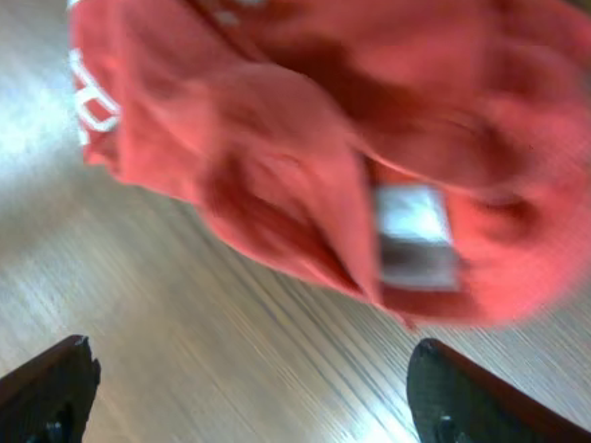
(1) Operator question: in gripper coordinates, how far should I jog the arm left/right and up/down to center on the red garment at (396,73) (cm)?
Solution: 4 right, 5 up
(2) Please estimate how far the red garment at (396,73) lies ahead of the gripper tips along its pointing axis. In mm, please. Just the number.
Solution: 67
